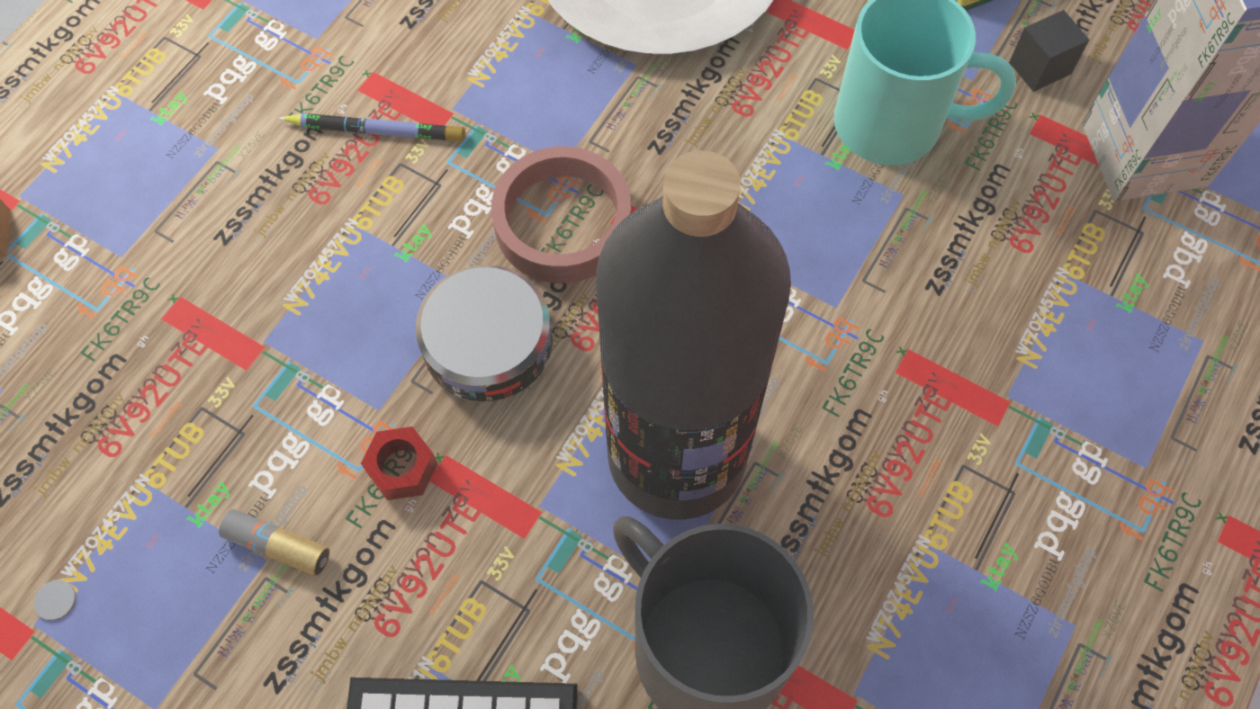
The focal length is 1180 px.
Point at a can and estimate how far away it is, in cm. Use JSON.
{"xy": [484, 333], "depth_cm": 74.0}
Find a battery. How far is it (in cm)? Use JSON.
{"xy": [274, 542], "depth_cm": 70.3}
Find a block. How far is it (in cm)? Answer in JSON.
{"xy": [1048, 50], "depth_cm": 82.4}
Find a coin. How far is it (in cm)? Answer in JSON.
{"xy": [54, 600], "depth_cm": 70.5}
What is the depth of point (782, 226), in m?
0.812
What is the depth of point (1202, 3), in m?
0.677
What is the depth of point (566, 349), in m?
0.774
